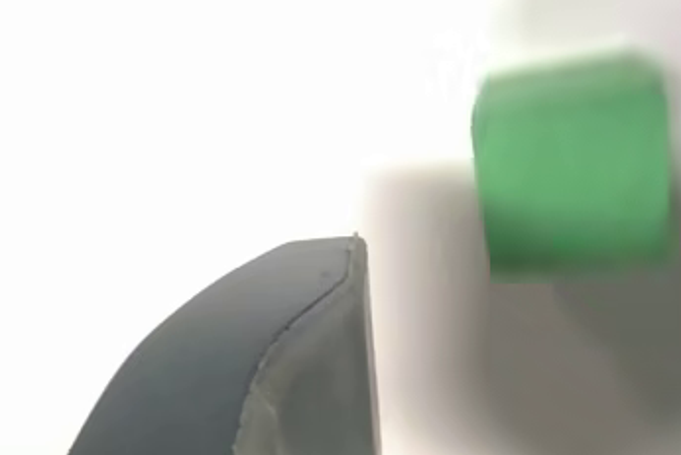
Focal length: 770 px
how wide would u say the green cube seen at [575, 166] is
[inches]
1.6 inches
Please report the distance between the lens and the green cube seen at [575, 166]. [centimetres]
16.3 centimetres
